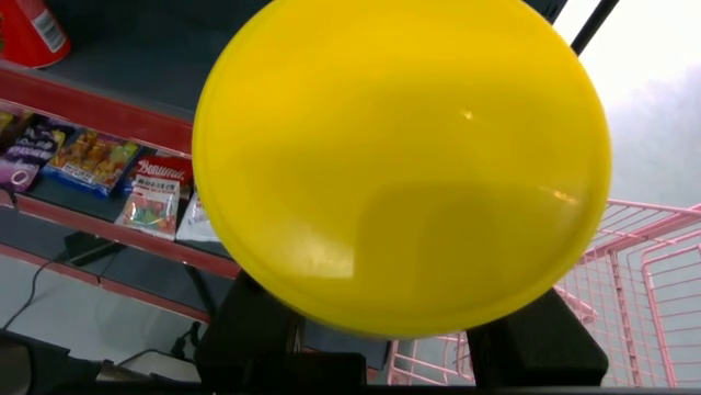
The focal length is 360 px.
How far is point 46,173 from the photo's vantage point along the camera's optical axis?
0.771m

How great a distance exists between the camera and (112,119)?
0.376m

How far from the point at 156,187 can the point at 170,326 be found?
57.1cm

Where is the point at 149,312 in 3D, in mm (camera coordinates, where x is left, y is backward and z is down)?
(610, -1129, 355)

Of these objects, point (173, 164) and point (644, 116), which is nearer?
point (173, 164)

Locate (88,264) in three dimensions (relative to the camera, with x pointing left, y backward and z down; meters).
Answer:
(0.768, -1.084, 0.200)

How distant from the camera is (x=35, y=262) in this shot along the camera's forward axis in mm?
1070

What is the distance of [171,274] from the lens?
1100mm

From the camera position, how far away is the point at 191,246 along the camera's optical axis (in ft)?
2.406

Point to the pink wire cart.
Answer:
[647, 286]

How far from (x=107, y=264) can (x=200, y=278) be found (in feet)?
0.959

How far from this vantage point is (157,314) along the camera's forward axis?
1128 mm

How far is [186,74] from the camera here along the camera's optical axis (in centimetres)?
39.4

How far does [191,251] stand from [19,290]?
858mm

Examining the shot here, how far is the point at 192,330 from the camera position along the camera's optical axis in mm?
1111

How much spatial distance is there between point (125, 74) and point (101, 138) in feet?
1.682

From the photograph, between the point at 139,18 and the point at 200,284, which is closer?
the point at 139,18

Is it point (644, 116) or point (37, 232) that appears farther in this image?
point (644, 116)
